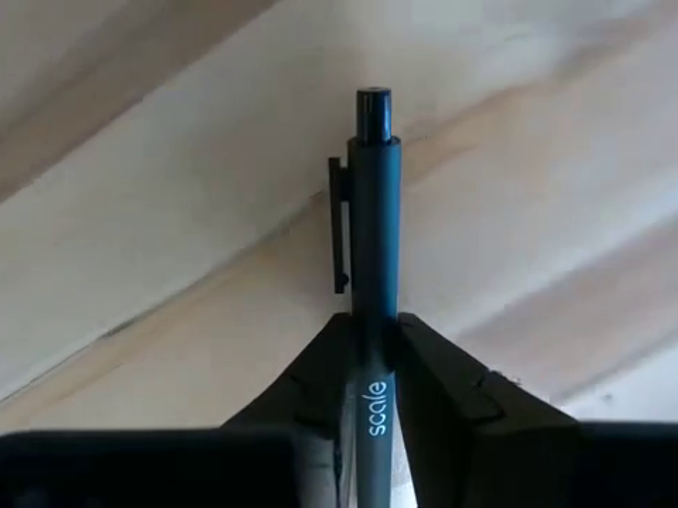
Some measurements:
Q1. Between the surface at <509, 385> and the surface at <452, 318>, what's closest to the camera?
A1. surface at <509, 385>

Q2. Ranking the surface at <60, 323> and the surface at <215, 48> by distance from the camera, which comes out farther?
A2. surface at <60, 323>

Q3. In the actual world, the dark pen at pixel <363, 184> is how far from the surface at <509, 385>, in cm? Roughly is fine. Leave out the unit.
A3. 4

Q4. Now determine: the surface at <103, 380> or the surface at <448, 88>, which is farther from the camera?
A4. surface at <103, 380>

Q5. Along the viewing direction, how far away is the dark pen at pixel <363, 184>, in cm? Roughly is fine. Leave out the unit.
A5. 9

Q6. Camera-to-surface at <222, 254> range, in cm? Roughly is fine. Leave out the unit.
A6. 10

